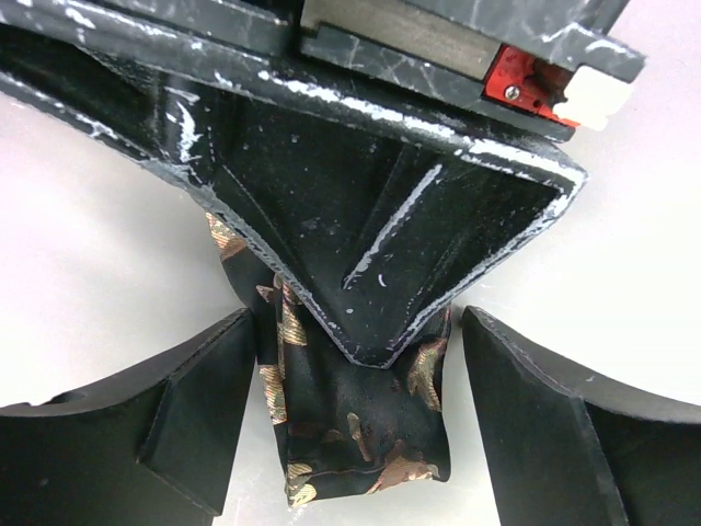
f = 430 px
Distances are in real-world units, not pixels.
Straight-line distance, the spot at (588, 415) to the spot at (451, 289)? 4.1 cm
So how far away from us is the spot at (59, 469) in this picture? 5.6 cm
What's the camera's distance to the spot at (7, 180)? 15.5 cm
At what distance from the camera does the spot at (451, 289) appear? 10.1 cm
